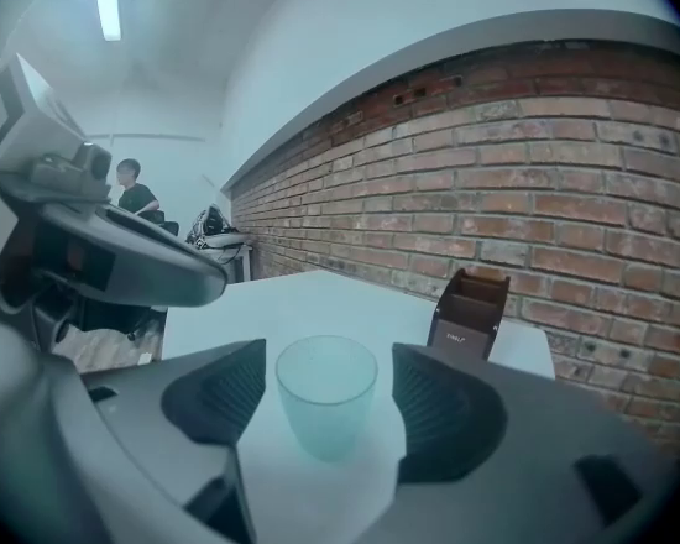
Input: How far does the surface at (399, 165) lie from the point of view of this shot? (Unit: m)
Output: ~0.50 metres
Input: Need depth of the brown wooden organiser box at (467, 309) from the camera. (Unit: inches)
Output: ~11 inches
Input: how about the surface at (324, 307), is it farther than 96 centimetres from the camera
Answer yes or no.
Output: no
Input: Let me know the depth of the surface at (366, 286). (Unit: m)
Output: ~0.63 metres
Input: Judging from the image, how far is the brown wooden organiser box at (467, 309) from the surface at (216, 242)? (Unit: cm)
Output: ~152 centimetres
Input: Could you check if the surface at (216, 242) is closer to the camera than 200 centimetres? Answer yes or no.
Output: yes
